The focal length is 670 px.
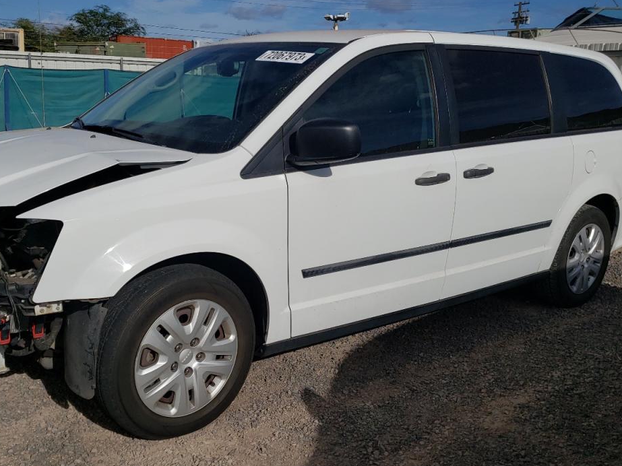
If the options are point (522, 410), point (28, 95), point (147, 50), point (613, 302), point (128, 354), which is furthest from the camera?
point (147, 50)

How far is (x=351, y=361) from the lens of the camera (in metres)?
4.16

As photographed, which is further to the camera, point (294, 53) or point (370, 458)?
point (294, 53)

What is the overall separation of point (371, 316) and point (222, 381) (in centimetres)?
100

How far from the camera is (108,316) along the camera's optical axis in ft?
9.32

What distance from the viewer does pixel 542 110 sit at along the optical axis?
4.64 meters

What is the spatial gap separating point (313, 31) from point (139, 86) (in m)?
1.20

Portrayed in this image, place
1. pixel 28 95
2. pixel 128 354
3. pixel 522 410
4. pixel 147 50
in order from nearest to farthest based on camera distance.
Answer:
pixel 128 354, pixel 522 410, pixel 28 95, pixel 147 50

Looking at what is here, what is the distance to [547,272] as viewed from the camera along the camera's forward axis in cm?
495

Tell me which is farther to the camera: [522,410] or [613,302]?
[613,302]

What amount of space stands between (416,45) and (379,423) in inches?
84.3

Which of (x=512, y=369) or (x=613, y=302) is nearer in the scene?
(x=512, y=369)

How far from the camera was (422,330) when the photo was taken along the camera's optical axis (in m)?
4.73

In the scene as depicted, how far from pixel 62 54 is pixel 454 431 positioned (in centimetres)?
2319

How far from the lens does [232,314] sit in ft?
10.5

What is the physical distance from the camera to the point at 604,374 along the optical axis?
13.5 feet

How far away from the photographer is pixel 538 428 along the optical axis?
11.3 feet

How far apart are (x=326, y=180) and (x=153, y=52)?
122 feet

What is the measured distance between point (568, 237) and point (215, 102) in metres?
2.78

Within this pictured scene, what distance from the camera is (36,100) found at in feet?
50.8

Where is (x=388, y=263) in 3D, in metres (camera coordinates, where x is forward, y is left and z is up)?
(3.77, -0.43, -0.17)

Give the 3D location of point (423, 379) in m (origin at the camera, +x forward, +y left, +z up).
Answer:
(3.95, -0.66, -0.86)

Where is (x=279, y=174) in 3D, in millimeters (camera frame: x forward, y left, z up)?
(3263, 156, 288)
